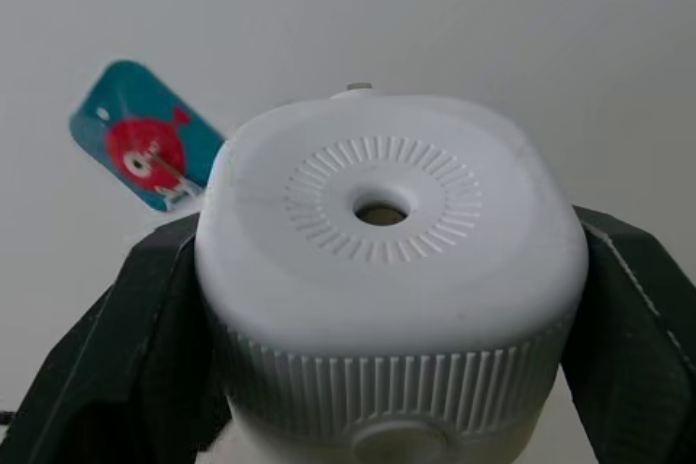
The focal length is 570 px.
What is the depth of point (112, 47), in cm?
27.9
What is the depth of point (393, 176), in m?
0.089
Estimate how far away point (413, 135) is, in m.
0.095
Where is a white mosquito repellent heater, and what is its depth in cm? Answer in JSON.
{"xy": [392, 250], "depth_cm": 7.6}
